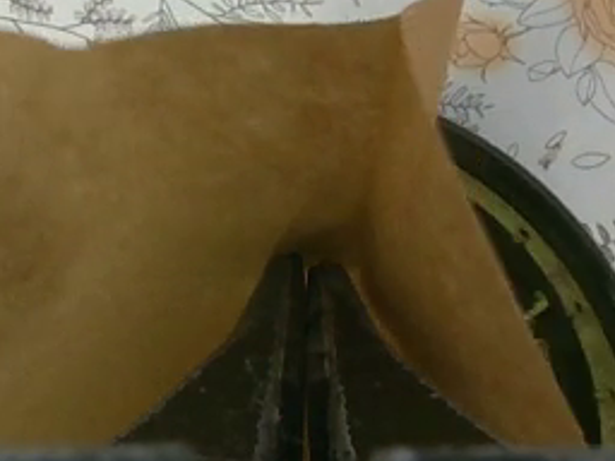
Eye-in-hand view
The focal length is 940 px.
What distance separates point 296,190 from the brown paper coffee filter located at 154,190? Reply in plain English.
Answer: That's roughly 0.7 inches.
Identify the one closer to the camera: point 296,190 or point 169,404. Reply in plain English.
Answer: Should be point 169,404.
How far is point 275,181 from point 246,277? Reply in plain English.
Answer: 0.8 inches or so.
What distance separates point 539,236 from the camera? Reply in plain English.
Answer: 4.7 inches, roughly.
